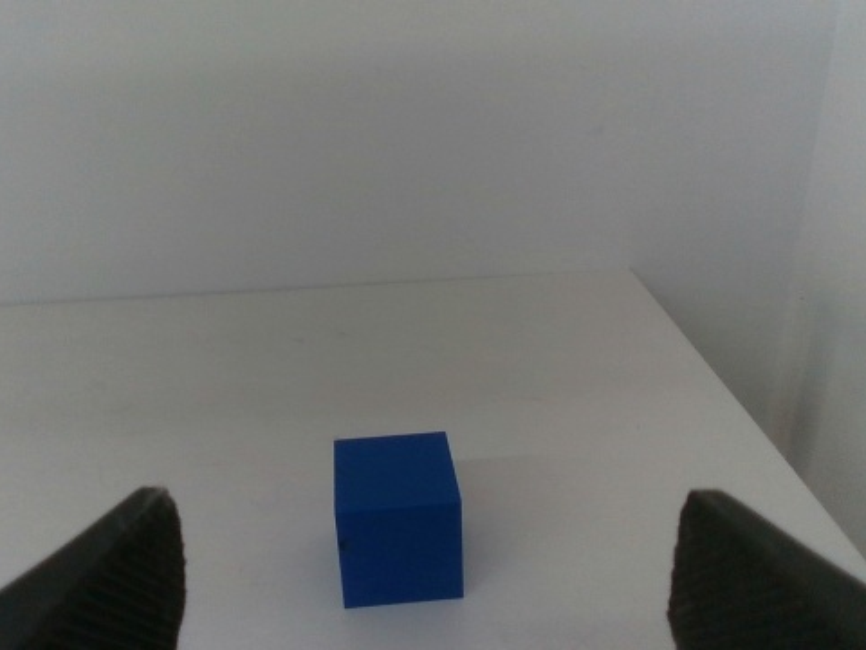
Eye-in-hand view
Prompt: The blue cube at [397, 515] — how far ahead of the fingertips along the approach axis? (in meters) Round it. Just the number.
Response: 0.17

